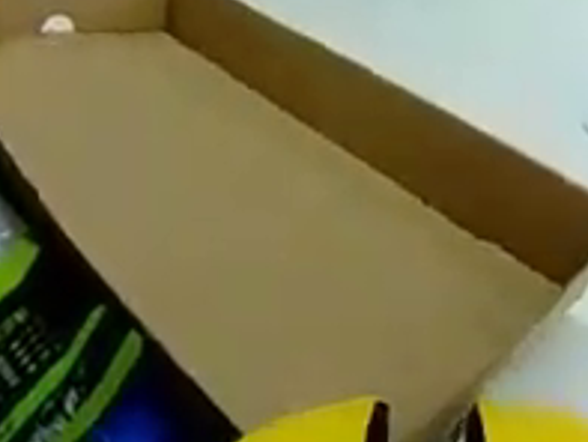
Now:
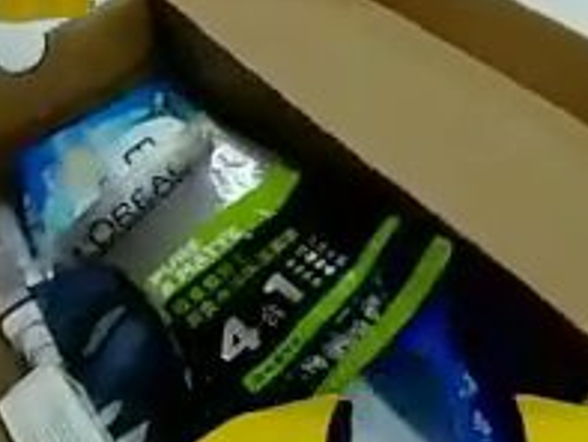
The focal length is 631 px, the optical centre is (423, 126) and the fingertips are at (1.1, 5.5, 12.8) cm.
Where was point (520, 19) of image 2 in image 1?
[326, 65]
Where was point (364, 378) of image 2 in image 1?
out of view
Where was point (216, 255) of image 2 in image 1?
out of view
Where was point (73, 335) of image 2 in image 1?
out of view
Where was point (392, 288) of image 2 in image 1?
[90, 382]
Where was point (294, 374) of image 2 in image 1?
out of view
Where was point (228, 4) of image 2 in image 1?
[11, 61]
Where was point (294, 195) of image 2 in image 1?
[30, 272]
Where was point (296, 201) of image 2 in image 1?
[31, 279]
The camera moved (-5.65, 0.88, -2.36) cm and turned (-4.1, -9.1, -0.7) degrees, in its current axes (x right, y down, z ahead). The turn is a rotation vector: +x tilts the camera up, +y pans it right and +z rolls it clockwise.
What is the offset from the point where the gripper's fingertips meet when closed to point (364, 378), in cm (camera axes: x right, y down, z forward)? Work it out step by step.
Match in image 1: out of view, so can't triangulate
Depth by eye ≈ 19.2 cm
Right of the camera ≈ -1.9 cm
Down from the camera ≈ 8.1 cm
From the fingertips = (right, down, depth) - fingertips = (-1.9, 8.1, 19.2) - (1.1, 5.5, 12.8) = (-3.0, 2.6, 6.4) cm
If I closed now, would that point be between the fingertips? no
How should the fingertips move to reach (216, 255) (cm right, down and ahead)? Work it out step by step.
Match in image 1: out of view, so can't triangulate
Depth by eye ≈ 21.3 cm
Right of the camera ≈ -7.4 cm
Down from the camera ≈ 4.6 cm
From the fingertips = (right, down, depth) - fingertips = (-7.4, 4.6, 21.3) - (1.1, 5.5, 12.8) = (-8.5, -0.9, 8.5) cm
If I closed now, would that point be between the fingertips? no
